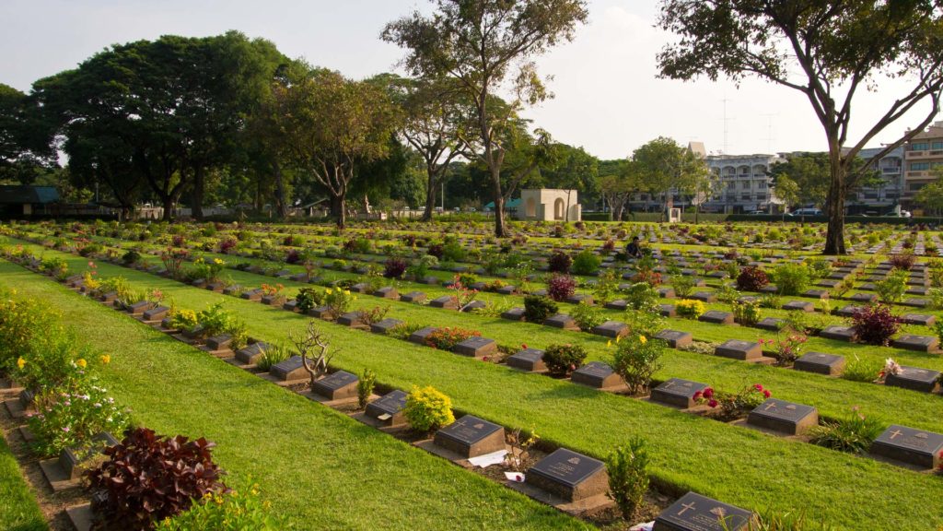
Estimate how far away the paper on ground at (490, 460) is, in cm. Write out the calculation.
Edges: (468, 462), (507, 452)
Physical size ≈ 33.8 cm
Size in the image = √((507 - 468)² + (462 - 452)²) = 40 px
Focal length ≈ 650 px
Depth = focal length · physical size / size in the image = 650 · 33.8 / 40 = 549.2 cm
